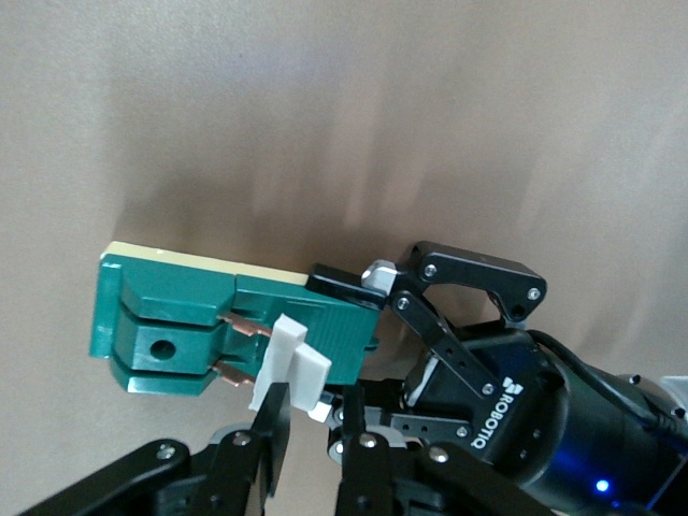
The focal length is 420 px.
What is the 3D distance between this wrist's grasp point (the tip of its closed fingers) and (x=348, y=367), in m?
0.037

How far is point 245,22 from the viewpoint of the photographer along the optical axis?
16.3cm

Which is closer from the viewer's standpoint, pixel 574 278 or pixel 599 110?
pixel 599 110

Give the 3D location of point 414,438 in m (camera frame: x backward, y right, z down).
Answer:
(-0.200, 0.033, 0.086)

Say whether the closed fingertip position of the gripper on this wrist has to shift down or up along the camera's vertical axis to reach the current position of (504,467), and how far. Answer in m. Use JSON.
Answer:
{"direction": "down", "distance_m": 0.038}

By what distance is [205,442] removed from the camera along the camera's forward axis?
0.227m

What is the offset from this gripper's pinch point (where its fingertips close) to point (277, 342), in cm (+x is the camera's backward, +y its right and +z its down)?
(-0.1, -1.6, -2.7)

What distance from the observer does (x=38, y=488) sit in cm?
21.1

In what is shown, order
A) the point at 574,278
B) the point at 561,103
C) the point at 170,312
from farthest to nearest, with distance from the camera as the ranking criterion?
the point at 574,278, the point at 561,103, the point at 170,312

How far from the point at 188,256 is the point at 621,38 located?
0.235m

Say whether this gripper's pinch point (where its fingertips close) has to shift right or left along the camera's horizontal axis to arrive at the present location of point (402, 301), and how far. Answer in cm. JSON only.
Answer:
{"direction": "right", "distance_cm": 3.5}

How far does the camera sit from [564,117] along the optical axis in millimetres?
213

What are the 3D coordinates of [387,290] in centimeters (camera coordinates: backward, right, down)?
(-18.8, 1.8, 1.4)

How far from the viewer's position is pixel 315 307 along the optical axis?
181mm

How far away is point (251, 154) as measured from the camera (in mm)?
181

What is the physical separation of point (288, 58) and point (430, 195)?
92mm

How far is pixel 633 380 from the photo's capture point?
214 mm

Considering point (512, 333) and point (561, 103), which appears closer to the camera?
point (512, 333)

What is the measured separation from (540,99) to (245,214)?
0.155m

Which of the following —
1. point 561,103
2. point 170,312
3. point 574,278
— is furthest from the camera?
point 574,278

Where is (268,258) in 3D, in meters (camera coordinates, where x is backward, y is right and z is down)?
(-0.200, -0.038, -0.001)

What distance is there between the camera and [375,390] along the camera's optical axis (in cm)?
21.0

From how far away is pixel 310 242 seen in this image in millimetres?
202

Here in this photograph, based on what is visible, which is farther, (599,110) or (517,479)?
(599,110)

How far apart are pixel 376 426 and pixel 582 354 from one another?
16.7 centimetres

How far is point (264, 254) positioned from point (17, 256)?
10.1 centimetres
